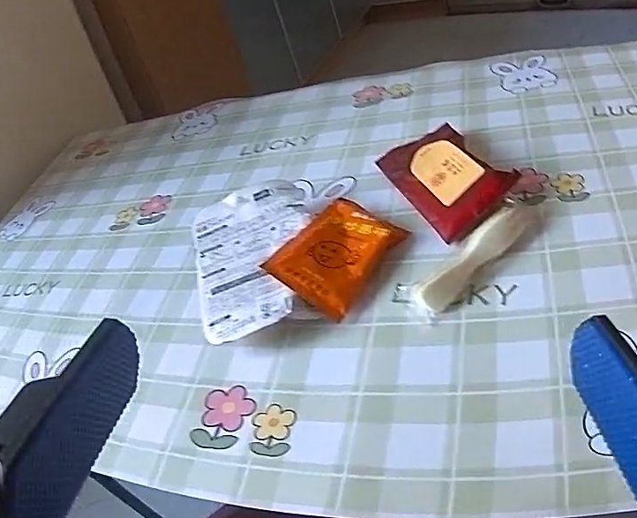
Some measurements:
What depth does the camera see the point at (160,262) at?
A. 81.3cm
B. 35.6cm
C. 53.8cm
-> C
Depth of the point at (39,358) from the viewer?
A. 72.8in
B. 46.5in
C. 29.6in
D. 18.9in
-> D
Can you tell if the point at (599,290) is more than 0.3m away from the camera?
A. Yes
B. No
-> A
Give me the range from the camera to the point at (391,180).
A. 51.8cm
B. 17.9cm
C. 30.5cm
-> A
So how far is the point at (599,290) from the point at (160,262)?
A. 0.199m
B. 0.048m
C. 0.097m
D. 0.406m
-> D
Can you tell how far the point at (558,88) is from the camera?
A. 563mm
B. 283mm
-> A
